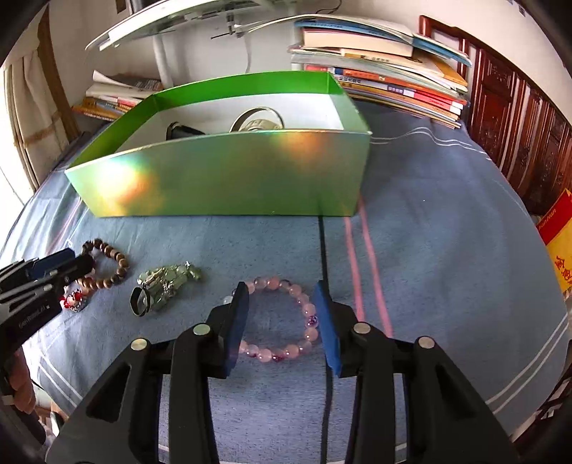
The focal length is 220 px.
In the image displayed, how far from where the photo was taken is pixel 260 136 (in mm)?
118

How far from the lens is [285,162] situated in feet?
0.436

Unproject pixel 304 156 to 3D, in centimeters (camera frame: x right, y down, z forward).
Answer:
(1.3, -4.6, 12.9)

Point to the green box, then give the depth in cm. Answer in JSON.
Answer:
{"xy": [221, 171], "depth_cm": 14.0}

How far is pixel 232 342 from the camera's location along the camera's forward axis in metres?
0.070

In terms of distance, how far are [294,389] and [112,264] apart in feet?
0.591

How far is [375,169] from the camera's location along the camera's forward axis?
206mm

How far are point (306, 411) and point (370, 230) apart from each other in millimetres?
134

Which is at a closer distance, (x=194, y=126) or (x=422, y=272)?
(x=422, y=272)

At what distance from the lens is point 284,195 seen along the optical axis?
0.509 feet

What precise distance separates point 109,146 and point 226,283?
23.4cm

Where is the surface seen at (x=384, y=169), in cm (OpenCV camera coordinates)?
(10.6, -6.6, 20.5)

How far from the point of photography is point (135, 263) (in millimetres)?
155

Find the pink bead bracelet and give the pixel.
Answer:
(286, 353)

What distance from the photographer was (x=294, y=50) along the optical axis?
28.5 cm

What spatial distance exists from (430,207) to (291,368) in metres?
0.179

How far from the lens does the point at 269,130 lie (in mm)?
116

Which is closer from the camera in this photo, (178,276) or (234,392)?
(234,392)

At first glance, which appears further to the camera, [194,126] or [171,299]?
[194,126]
